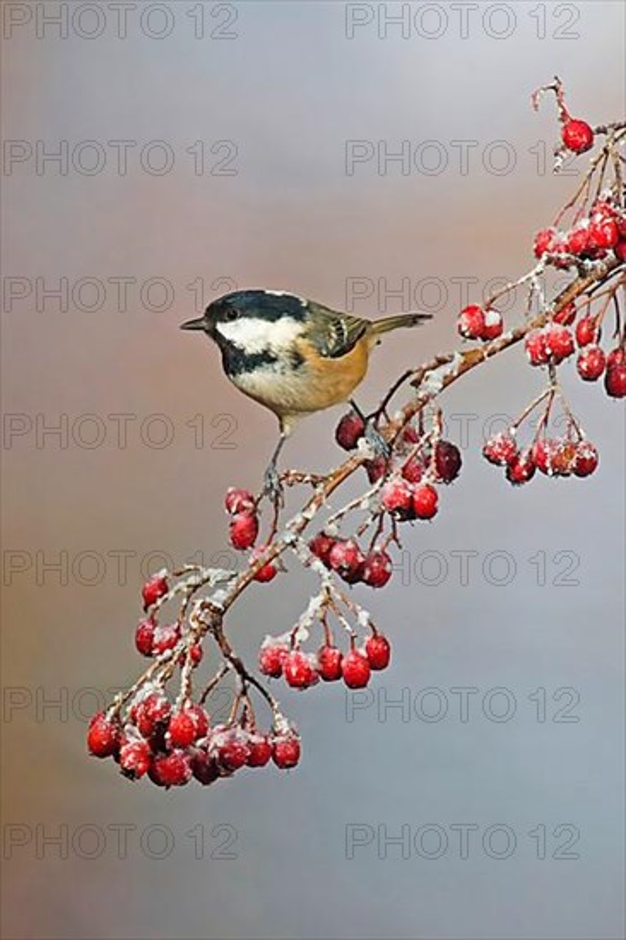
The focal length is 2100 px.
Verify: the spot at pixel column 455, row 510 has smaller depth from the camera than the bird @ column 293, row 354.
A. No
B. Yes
A. No
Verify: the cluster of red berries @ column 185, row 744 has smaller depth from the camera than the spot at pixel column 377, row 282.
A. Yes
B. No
A. Yes
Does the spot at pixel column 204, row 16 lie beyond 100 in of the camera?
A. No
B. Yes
A. No
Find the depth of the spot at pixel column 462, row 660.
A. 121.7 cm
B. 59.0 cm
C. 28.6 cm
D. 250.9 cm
A. 121.7 cm
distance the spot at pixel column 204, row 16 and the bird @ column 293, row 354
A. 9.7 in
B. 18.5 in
B. 18.5 in
